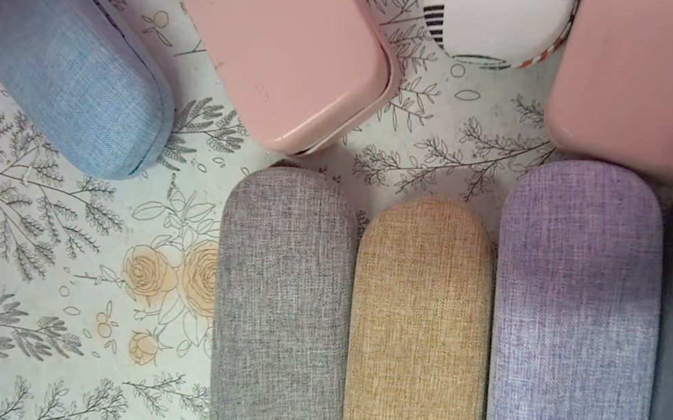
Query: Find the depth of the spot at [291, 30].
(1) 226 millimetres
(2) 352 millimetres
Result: 1
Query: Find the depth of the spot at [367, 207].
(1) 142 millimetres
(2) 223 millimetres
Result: 2
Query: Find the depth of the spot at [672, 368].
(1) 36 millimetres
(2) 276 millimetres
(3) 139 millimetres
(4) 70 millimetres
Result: 3
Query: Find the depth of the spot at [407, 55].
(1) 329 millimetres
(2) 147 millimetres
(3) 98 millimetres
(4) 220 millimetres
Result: 4
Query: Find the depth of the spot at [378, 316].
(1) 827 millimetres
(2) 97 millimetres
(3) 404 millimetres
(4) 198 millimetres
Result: 4
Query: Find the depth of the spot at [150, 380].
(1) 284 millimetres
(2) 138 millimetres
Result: 1
